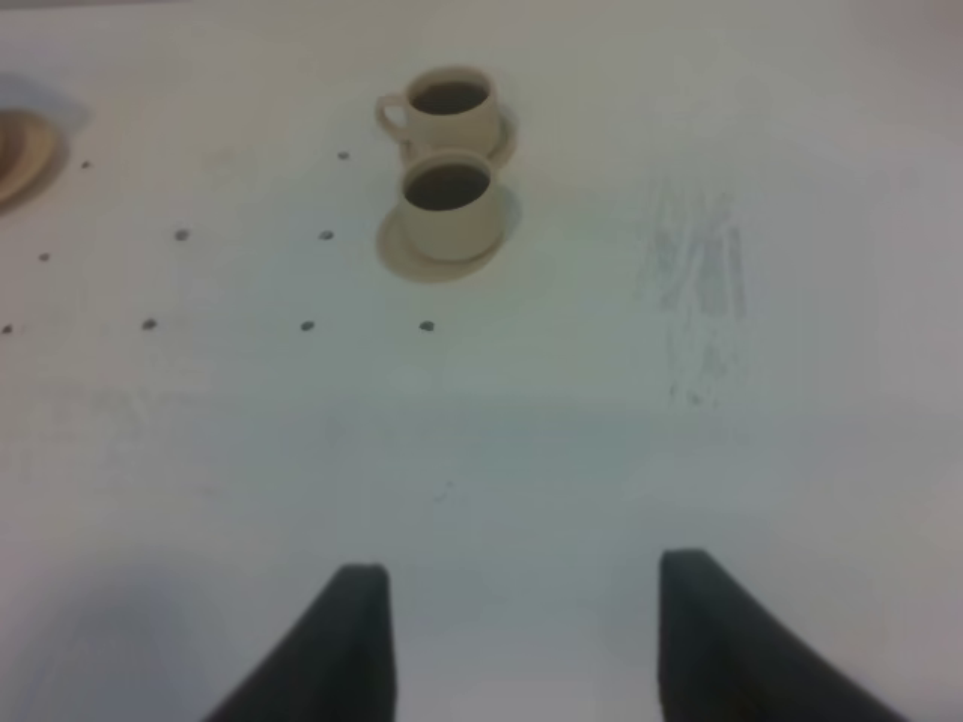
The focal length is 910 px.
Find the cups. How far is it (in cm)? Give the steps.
Pixel: (449, 103)
Edge pixels: (380, 99), (499, 114)
Size in pixels = √((499 - 380)² + (114 - 99)²) = 120 px
Real size ≈ 7.2 cm
Depth = focal length × real size / size in pixels = 910 × 7.2 / 120 = 54.6 cm
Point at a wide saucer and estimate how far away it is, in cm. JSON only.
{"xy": [23, 151], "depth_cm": 59.8}
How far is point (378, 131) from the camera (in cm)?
58.9
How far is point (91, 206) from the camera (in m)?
0.568
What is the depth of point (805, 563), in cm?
35.9
